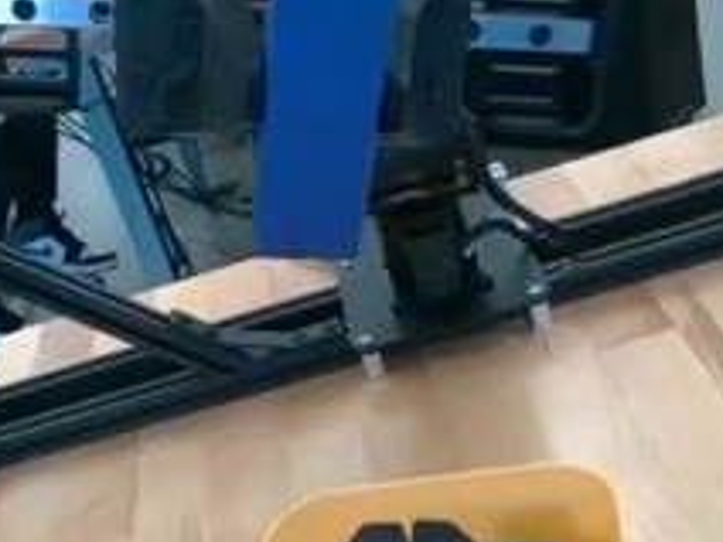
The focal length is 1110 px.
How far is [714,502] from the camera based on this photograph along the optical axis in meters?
0.512

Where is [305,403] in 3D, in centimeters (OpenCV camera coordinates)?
(-3.5, 8.2, 66.8)

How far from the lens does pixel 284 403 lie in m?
0.673

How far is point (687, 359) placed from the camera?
24.08 inches

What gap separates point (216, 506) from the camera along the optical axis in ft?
1.980

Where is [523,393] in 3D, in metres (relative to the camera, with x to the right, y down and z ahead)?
(0.090, 0.070, 0.622)

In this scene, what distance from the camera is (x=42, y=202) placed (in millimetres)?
2200

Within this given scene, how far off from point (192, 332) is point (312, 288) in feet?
0.388

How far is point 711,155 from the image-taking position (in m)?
0.790

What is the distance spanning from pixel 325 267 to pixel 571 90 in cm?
47.8

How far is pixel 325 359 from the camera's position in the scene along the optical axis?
0.689m

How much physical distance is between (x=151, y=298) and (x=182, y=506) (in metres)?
0.254

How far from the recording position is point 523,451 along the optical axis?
1.896 ft

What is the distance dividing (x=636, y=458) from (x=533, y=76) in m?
0.272

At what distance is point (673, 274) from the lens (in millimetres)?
686

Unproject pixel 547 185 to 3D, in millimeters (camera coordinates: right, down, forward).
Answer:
(134, -60, 820)
